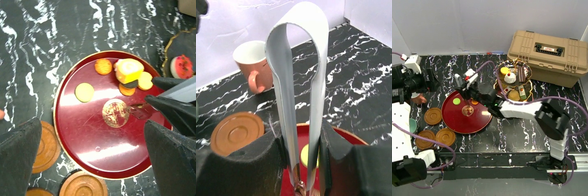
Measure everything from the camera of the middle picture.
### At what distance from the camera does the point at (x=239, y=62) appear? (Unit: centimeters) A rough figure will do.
38

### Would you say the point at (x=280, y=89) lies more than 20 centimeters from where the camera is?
No.

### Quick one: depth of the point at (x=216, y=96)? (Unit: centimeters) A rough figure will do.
47

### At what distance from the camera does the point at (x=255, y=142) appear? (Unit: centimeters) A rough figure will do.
9

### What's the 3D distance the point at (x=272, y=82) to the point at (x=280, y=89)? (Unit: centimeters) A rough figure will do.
37

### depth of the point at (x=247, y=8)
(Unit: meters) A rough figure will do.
0.48

